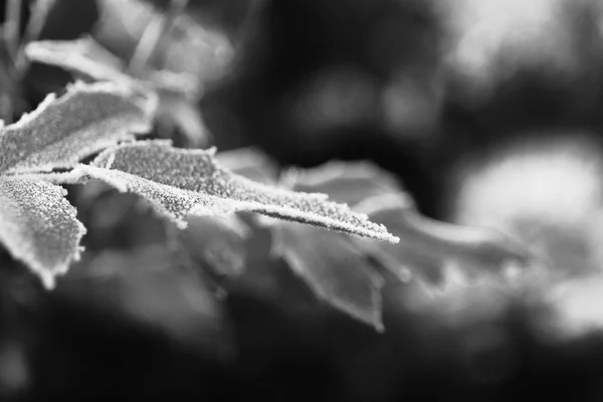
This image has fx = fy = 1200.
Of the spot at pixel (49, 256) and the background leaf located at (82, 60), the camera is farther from the background leaf located at (82, 60).
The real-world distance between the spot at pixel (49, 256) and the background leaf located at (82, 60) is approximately 8 cm.
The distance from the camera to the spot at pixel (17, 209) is 17 cm.
